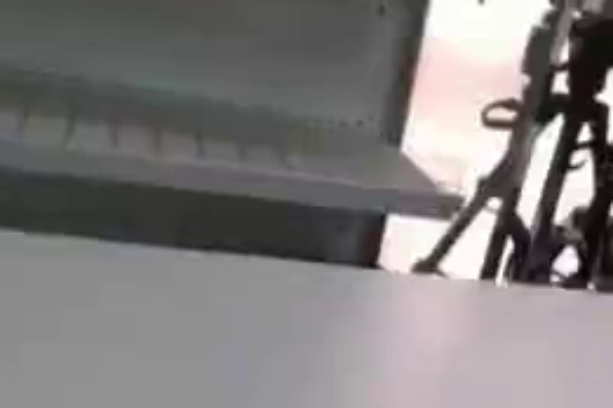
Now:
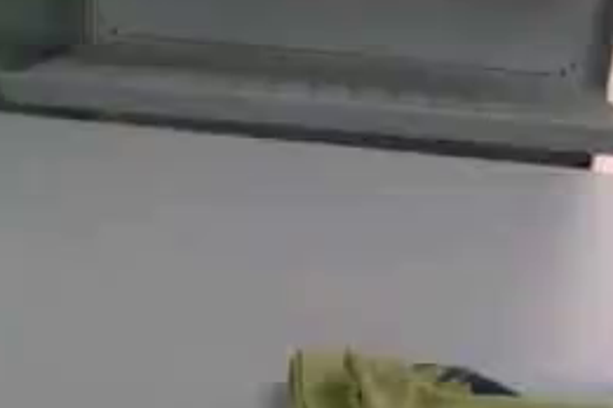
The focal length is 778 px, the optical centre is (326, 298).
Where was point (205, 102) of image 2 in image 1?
out of view
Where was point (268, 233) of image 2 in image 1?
[135, 399]
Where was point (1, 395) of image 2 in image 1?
out of view
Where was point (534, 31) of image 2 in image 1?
[333, 80]
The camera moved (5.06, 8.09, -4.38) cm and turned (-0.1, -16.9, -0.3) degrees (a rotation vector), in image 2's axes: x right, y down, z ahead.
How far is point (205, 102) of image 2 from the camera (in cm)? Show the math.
Match in image 1: out of view, so can't triangulate
Estimated depth ≈ 104.3 cm
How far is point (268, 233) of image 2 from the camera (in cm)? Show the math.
Match in image 1: (135, 399)
Lens distortion: small
Corrected for the turn = (135, 399) rotated by (0.1, 16.9, 0.3) degrees = (368, 394)
Shift in y = 394 - 233 = 161 px
Pixels from centre = 394 - 298 = 96 px
Depth = (focal length · move down - pixels from centre · move ahead) / shift = (778 · 8.09 - 96 · (-4.38)) / 161 = (6294.02 - (-420.48)) / 161 = 6714.5 / 161 = 41.7 cm
